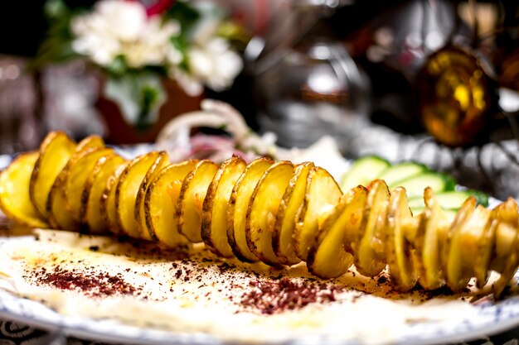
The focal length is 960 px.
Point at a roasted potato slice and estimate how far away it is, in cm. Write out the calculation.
Pixel: (266, 211)
Endpoints: (258, 257), (276, 162)
Size in pixels = sqrt((276 - 258)^2 + (257 - 162)^2) = 97 px
Physical size: about 4.7 cm
Depth = focal length * physical size / size in pixels = 960 * 4.7 / 97 = 46.5 cm
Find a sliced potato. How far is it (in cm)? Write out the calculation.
Pixel: (399, 241)
Endpoints: (395, 189), (403, 290)
Size in pixels = sqrt((403 - 395)^2 + (290 - 189)^2) = 101 px
Physical size: about 4.7 cm
Depth = focal length * physical size / size in pixels = 960 * 4.7 / 101 = 44.7 cm
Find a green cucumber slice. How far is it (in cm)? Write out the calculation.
Pixel: (451, 198)
Endpoints: (409, 202), (487, 196)
Size in pixels = sqrt((487 - 409)^2 + (202 - 196)^2) = 78 px
Physical size: about 4.5 cm
Depth = focal length * physical size / size in pixels = 960 * 4.5 / 78 = 55.4 cm
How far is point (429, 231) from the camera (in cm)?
43.1
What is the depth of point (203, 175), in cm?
48.6
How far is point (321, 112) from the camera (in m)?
0.768
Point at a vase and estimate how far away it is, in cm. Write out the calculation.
Pixel: (153, 129)
Endpoints: (106, 127), (202, 97)
Size in pixels = sqrt((202 - 106)^2 + (127 - 97)^2) = 101 px
Physical size: about 8.0 cm
Depth = focal length * physical size / size in pixels = 960 * 8.0 / 101 = 76.0 cm
